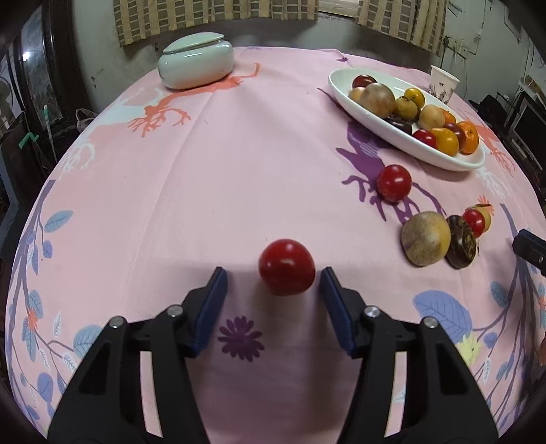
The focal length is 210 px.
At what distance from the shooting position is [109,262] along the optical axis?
4.65 inches

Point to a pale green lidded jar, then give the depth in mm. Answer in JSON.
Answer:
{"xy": [196, 65], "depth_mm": 248}

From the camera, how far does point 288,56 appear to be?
36.6 cm

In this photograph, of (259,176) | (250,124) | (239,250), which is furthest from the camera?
(250,124)

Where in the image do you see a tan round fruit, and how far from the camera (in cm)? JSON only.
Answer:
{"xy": [425, 238], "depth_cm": 11.1}

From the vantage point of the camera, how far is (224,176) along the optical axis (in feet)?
0.54

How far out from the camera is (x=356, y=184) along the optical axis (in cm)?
16.1

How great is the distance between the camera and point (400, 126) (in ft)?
0.58

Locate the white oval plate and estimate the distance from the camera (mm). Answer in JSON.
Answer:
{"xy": [375, 118], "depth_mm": 168}

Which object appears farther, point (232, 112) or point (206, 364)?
point (232, 112)

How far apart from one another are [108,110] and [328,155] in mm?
366

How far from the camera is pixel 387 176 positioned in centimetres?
14.3

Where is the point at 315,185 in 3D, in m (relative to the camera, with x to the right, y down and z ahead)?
(0.034, -0.025, 0.160)

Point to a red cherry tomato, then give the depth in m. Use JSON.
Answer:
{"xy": [286, 271], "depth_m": 0.101}

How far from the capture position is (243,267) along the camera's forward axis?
12.5 cm

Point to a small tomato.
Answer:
(474, 222)

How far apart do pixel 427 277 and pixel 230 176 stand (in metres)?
0.17

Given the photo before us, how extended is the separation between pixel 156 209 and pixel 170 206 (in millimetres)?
12

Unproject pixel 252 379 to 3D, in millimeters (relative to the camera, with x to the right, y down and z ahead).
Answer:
(-11, 88, 88)

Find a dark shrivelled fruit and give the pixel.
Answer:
[461, 241]

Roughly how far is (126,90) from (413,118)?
1.630 feet

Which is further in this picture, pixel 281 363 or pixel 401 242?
pixel 401 242

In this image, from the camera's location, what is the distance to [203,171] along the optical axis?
0.547 ft
